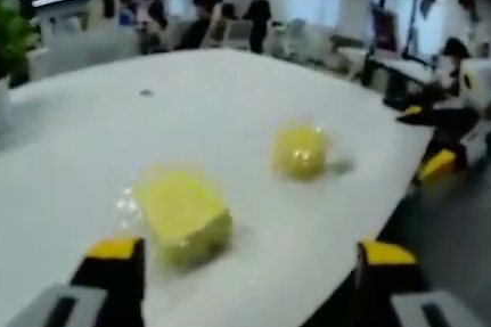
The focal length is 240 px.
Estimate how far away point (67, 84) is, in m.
0.63
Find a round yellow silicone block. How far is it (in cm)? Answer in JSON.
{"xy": [301, 144], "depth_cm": 33.0}
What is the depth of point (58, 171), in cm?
27.4
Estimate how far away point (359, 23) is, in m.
3.85
